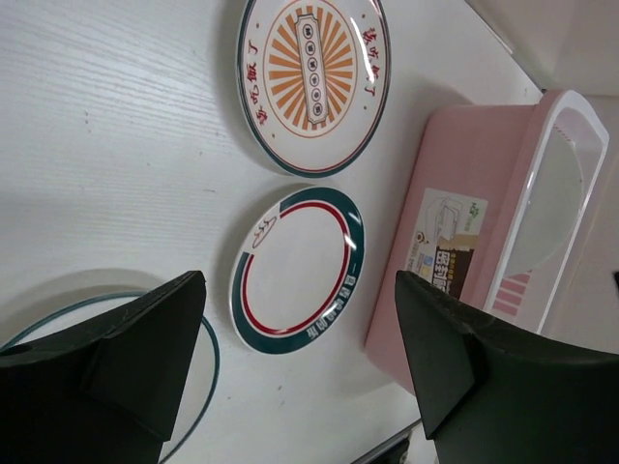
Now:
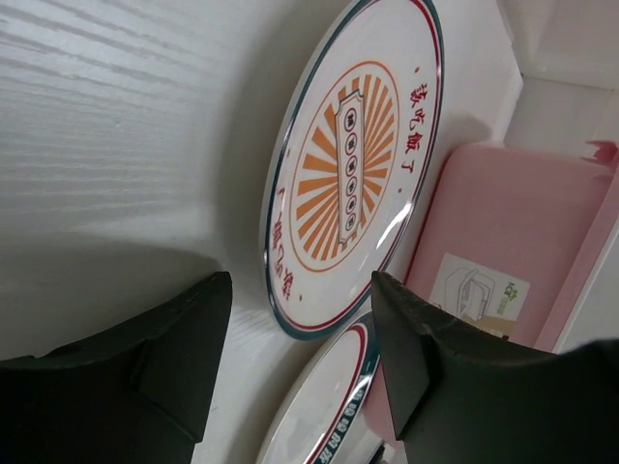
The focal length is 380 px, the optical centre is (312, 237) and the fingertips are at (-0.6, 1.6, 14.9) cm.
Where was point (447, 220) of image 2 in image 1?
[428, 162]
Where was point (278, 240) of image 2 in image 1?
[253, 80]
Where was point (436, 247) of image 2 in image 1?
[420, 186]
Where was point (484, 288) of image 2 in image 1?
[454, 211]
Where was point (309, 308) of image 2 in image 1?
[281, 149]
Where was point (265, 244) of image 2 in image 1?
[237, 64]
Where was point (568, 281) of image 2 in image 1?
[510, 189]
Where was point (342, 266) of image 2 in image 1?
[314, 141]
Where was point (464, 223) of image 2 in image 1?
[440, 162]
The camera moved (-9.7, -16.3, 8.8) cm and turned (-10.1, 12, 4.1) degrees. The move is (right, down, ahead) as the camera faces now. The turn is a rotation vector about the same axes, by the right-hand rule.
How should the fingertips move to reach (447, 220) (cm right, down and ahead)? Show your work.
Same point in image 1: (428, 162)
Lens distortion: small
Without the rotation = (428, 162) rotated by (10.1, -12, -4.1) degrees = (341, 88)
Parallax in y = 88 - 220 = -132 px
Pixels from centre = 88 - 237 = -149 px
Depth = (focal length × move down - pixels from centre × move ahead) / parallax = (380 × (-16.3) - (-149) × 8.8) / (-132) = (-6194 - (-1311.2)) / (-132) = -4882.8 / (-132) = 37.0 cm
Right of the camera = (x - centre x) × depth / focal length = (447 - 312) × 37.0 / 380 = 13.1 cm
Down from the camera = (y - centre y) × depth / focal length = (220 - 237) × 37.0 / 380 = -1.7 cm
From the fingertips = (right, down, depth) - fingertips = (13.1, -1.7, 37.0) - (-0.6, 1.6, 14.9) = (13.7, -3.3, 22.1) cm
Between the fingers? no
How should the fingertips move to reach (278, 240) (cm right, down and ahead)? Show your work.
Same point in image 1: (253, 80)
Lens distortion: small
Without the rotation = (253, 80) rotated by (10.1, -12, -4.1) degrees = (141, -11)
Parallax in y = -11 - 240 = -251 px
Pixels from centre = -11 - 237 = -248 px
Depth = (focal length × move down - pixels from centre × move ahead) / parallax = (380 × (-16.3) - (-248) × 8.8) / (-251) = (-6194 - (-2182.4)) / (-251) = -4011.6 / (-251) = 16.0 cm
Right of the camera = (x - centre x) × depth / focal length = (278 - 312) × 16.0 / 380 = -1.4 cm
Down from the camera = (y - centre y) × depth / focal length = (240 - 237) × 16.0 / 380 = 0.1 cm
From the fingertips = (right, down, depth) - fingertips = (-1.4, 0.1, 16.0) - (-0.6, 1.6, 14.9) = (-0.8, -1.5, 1.1) cm
Between the fingers? no
